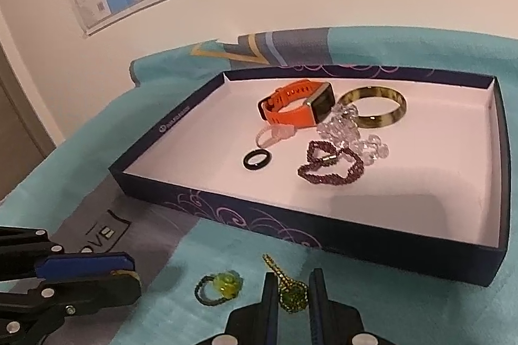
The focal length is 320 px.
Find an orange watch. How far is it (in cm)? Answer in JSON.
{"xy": [316, 94], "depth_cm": 26.7}
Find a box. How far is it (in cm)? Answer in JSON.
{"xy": [430, 210], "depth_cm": 18.2}
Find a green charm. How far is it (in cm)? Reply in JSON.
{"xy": [226, 283], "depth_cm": 17.1}
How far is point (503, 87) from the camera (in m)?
0.26
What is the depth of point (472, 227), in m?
0.17
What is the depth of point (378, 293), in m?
0.15
